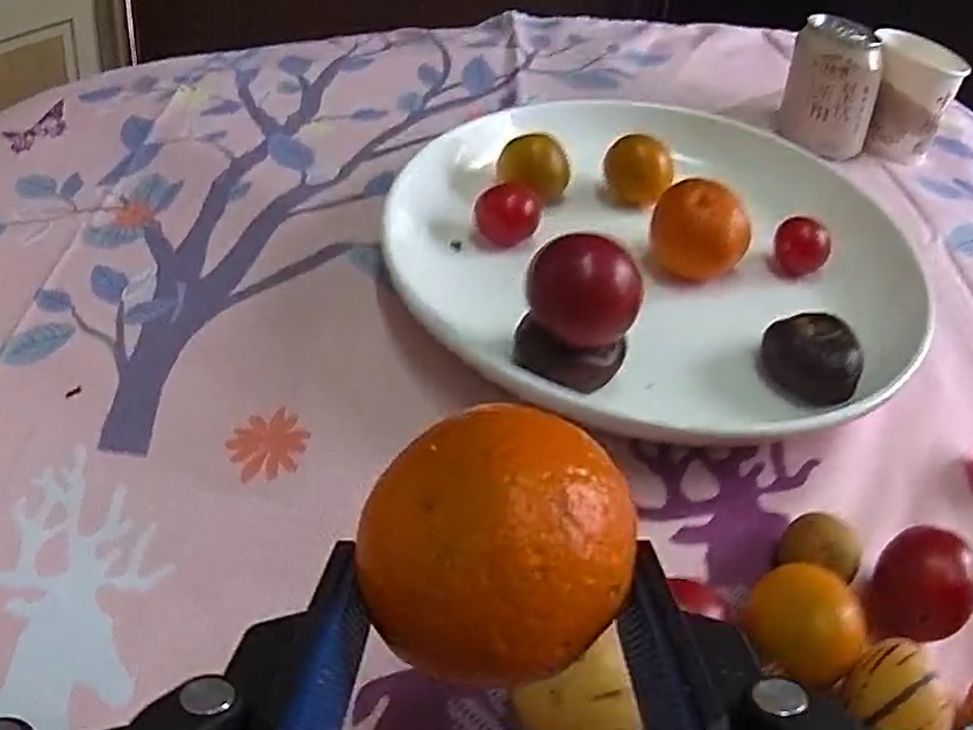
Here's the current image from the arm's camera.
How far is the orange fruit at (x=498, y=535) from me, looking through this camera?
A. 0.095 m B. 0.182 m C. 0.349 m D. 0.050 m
A.
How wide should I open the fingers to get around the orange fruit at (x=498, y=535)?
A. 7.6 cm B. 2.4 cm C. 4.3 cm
C.
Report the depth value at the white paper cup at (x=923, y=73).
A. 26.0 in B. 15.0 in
B.
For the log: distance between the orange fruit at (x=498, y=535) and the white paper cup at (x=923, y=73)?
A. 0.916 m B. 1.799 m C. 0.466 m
C.
